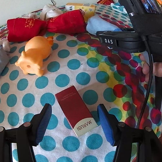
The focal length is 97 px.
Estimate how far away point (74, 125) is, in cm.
10.3
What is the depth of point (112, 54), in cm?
18.7
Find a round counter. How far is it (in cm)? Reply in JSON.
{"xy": [69, 80], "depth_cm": 16.1}
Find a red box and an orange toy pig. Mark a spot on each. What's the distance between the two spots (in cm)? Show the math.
Red box: at (76, 112), depth ≈ 11.0 cm
Orange toy pig: at (35, 54), depth ≈ 13.9 cm
Gap across the image ≈ 10.0 cm
Depth gap = 13.9 - 11.0 = 2.9 cm
Distance = √(gap across the image² + depth gap²) = √(10.0² + 2.9²) = 10.4 cm
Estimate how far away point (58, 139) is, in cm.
11.7
